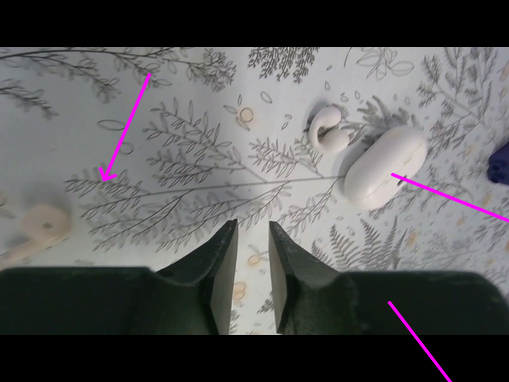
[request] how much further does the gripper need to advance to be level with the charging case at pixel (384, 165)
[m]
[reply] 0.039
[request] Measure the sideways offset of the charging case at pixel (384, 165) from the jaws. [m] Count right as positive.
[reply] +0.085
